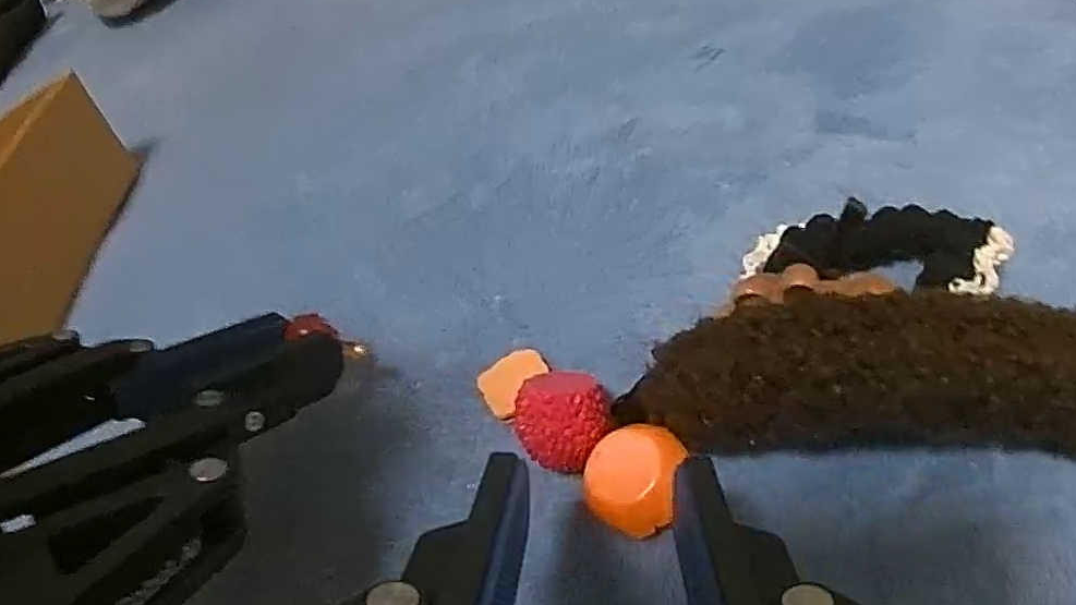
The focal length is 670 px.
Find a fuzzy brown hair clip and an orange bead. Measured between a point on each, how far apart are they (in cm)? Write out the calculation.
Fuzzy brown hair clip: at (818, 357), depth ≈ 13.2 cm
Orange bead: at (630, 474), depth ≈ 14.3 cm
Offset across the image ≈ 4.6 cm
Depth offset = 14.3 - 13.2 = 1.1 cm
Distance = √(offset across the image² + depth offset²) = √(4.6² + 1.1²) = 4.7 cm
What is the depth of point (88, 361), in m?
0.14
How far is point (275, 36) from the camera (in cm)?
40.1
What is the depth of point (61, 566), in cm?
7.7
